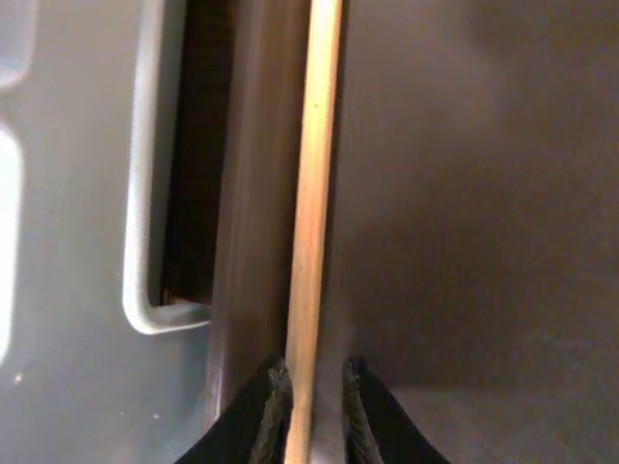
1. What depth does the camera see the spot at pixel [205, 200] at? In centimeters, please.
10.9
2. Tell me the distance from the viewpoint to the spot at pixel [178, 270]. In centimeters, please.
11.2
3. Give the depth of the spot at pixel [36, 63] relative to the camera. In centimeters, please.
5.9
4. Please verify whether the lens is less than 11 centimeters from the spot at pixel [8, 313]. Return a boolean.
true
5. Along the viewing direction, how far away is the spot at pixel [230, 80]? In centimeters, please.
10.7
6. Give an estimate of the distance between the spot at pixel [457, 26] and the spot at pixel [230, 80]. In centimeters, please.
5.5
